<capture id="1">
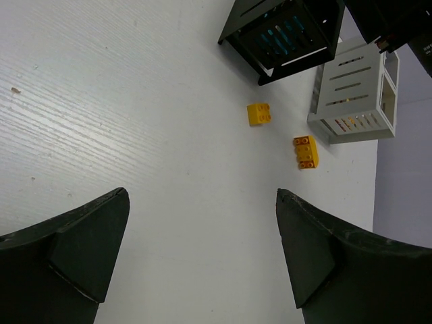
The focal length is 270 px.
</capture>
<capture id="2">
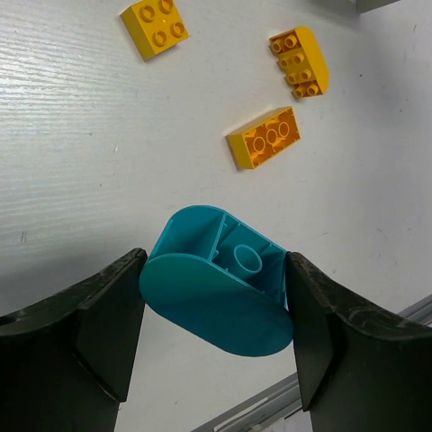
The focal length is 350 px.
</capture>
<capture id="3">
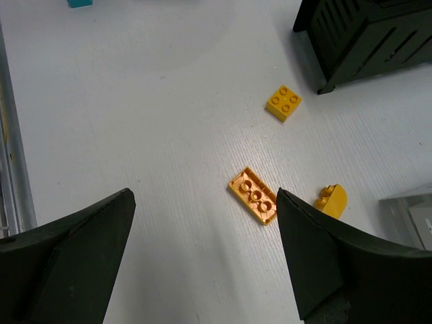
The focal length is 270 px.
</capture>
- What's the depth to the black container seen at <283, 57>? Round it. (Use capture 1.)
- 39 centimeters
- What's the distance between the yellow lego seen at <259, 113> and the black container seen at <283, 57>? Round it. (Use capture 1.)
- 9 centimeters
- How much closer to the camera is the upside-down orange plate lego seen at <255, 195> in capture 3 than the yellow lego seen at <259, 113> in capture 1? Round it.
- 11 centimeters
